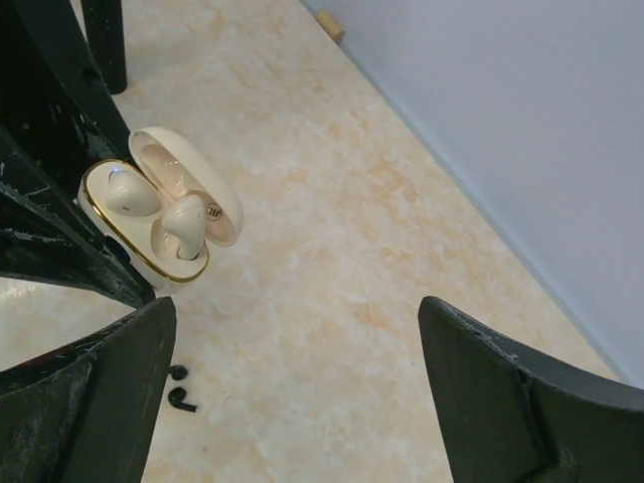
Need the left-right offset of the charging case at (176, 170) wrt the fingertips. In millimeters, please. A rough figure will do. Leave out the unit. Positive means right.
Answer: -44
how far forward along the tool axis is the charging case relative to the finger tips
In millimeters, please. A rough figure will do. Leave out the unit.
Answer: 41
How far does the hand need to go straight ahead to be even with the white earbud at (182, 221)? In millimeters, please. A rough figure will do. Leave out the unit.
Answer: 17
How far should you strafe to line up with the white earbud at (182, 221)? In millimeters, please. A rough figure will do. Leave out the unit. Use signs: + is right.
Answer: -37
